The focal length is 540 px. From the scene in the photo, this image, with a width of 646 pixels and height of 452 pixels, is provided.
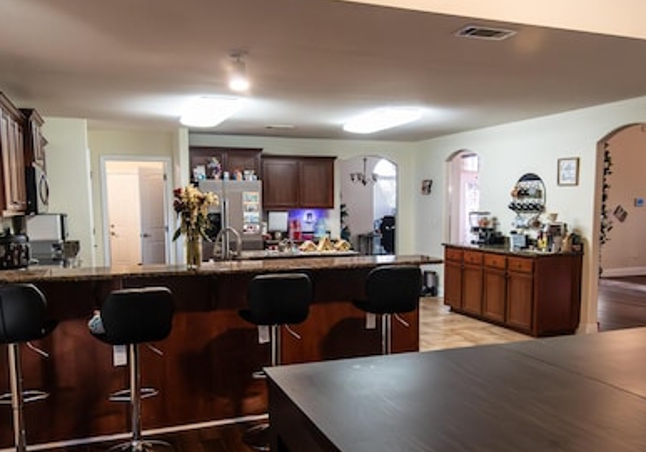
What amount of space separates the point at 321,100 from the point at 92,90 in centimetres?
204

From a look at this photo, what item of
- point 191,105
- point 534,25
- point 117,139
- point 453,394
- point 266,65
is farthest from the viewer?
point 117,139

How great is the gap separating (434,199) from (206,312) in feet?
18.4

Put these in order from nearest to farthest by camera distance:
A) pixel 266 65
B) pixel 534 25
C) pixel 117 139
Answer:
pixel 534 25
pixel 266 65
pixel 117 139

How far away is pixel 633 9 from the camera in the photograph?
324cm

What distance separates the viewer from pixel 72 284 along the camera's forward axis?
10.6ft

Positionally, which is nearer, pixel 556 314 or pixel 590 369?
pixel 590 369

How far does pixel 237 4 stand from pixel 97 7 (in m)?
0.70

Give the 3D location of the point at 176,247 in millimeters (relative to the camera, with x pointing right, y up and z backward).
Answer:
(-2186, -336, -8001)

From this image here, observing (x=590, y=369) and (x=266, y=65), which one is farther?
(x=266, y=65)

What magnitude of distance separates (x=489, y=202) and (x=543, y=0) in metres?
4.50

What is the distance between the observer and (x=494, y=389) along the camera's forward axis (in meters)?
1.74

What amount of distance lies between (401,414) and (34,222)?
494 cm

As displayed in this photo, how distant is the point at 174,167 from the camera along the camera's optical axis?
7.92 meters

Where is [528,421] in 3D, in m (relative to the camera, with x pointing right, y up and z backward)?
(0.57, -0.54, -1.47)

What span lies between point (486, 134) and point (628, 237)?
4.88m

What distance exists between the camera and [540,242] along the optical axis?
607 cm

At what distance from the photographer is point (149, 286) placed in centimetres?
334

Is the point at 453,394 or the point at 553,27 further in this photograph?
the point at 553,27

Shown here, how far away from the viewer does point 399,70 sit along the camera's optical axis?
4.04 metres

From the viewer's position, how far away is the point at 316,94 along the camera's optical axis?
4908mm

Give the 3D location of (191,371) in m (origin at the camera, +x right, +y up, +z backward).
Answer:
(-0.87, -0.96, -3.49)

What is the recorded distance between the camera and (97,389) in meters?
3.31
